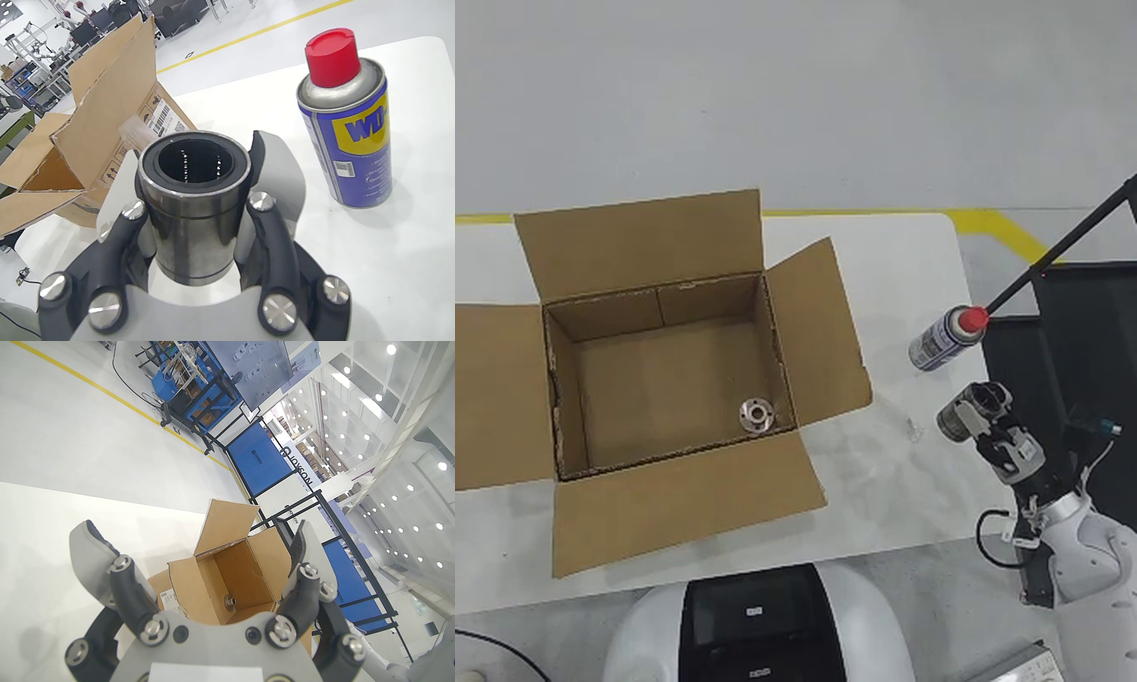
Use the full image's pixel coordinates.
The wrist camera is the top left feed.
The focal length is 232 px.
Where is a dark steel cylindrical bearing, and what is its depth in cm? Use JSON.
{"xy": [192, 205], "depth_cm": 8.8}
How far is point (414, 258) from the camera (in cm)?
20.0
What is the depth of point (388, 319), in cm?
18.6
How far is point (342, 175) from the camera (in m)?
0.219
